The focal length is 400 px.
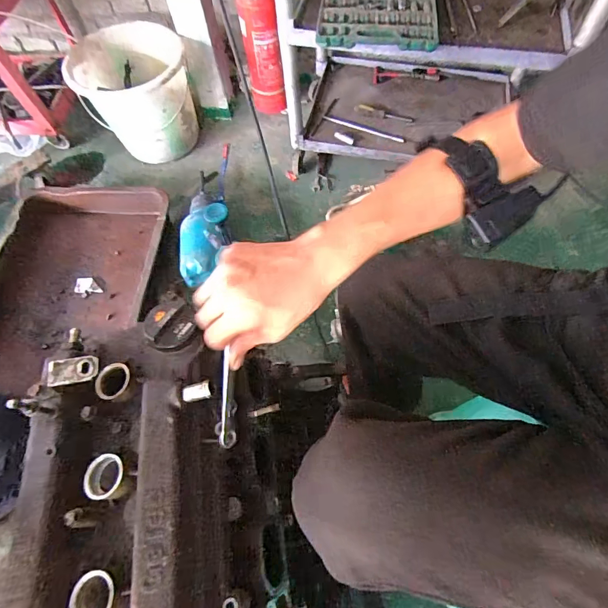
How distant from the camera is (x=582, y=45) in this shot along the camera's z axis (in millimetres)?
788

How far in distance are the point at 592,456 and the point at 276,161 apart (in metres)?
1.258

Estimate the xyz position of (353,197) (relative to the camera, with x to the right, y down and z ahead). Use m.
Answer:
(0.148, -0.318, 1.144)

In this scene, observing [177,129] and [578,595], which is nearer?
[578,595]

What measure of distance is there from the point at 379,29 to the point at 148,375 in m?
0.881

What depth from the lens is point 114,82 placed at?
1.238 metres

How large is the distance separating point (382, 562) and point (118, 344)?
1.107 feet

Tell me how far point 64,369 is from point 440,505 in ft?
1.099

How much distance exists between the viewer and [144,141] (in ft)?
4.215

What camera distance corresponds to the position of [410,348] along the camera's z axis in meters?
0.568

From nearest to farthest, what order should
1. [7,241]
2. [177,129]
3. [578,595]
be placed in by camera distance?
[578,595], [7,241], [177,129]

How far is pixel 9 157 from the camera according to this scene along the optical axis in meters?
1.356

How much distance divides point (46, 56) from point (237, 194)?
858 millimetres

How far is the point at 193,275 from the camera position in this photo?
104.7 centimetres

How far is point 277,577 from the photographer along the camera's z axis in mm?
402

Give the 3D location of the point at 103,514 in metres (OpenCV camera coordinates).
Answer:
(-0.174, 0.182, 0.376)

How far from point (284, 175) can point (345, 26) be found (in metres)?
0.499

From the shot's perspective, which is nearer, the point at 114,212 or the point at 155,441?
the point at 155,441

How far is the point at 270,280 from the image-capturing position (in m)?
0.309

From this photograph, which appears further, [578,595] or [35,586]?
[35,586]

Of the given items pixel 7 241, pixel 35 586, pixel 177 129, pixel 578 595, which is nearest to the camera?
pixel 578 595

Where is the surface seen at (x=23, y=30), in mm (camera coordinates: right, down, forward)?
(-940, -928, 1347)

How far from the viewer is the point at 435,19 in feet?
2.852
